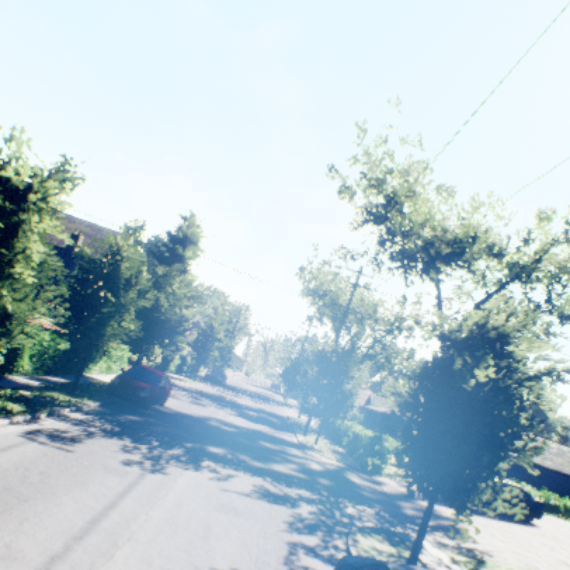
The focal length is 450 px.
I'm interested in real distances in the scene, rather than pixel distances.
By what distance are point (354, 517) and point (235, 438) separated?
318 inches

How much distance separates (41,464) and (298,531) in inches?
230

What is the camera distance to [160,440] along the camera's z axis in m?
14.5

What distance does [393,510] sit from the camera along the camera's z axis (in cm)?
1549

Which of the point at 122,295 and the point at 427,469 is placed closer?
the point at 427,469

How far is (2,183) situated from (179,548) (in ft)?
28.2

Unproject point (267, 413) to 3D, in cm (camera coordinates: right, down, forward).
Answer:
(-148, 1113, 3709)

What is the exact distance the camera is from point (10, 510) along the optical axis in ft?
21.6

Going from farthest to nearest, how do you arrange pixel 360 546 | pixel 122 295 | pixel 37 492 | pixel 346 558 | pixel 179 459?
pixel 122 295 > pixel 179 459 > pixel 360 546 > pixel 37 492 > pixel 346 558

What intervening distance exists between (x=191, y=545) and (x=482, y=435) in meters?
5.69

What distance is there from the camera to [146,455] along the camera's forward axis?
12.1 m

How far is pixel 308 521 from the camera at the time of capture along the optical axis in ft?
35.5

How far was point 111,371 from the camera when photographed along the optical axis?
26.6 meters

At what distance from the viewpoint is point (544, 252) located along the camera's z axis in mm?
27684

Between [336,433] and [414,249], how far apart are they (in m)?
15.2

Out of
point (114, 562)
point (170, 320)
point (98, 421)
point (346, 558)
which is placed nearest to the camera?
point (114, 562)

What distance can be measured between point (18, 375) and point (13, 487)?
1101 cm

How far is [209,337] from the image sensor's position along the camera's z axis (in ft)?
139

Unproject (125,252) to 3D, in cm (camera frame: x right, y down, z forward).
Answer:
(-594, -108, 1721)

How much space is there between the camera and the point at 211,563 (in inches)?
272

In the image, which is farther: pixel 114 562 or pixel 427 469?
pixel 427 469

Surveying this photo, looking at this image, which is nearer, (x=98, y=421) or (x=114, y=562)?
(x=114, y=562)

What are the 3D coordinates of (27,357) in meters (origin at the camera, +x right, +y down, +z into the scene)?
(-9.76, 2.86, 16.97)
